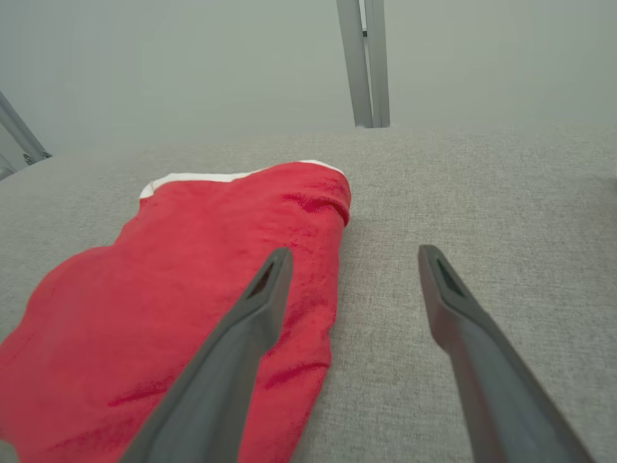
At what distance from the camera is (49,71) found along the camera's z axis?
831mm

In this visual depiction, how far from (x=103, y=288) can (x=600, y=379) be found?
0.22 m

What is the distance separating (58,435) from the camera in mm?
120

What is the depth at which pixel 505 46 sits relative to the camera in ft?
1.58

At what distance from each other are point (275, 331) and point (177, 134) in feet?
2.83

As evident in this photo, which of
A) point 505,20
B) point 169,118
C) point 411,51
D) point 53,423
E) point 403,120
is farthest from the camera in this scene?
point 169,118

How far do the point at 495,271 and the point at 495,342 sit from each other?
0.11 m

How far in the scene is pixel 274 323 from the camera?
8.8cm

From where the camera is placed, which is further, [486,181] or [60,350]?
[486,181]

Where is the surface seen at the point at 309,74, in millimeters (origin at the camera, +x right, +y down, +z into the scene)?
(2, -312, 629)

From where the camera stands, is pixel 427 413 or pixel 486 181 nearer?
pixel 427 413

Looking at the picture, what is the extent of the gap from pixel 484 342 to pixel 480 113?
619 mm

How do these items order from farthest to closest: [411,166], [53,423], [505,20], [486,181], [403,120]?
[403,120] → [505,20] → [411,166] → [486,181] → [53,423]

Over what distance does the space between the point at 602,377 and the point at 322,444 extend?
120 millimetres

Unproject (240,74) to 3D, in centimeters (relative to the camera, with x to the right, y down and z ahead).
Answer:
(-14.1, -32.9, 67.7)

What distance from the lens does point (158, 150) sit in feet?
1.39

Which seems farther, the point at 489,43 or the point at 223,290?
the point at 489,43

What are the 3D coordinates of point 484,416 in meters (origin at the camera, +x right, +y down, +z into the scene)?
(0.035, 0.037, 0.059)

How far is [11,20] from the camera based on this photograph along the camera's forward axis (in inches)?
29.90

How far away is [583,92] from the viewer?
1.579 feet

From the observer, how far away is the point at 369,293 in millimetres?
174

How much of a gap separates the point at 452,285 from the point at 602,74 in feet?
2.08

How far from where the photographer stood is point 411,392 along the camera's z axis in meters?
0.13
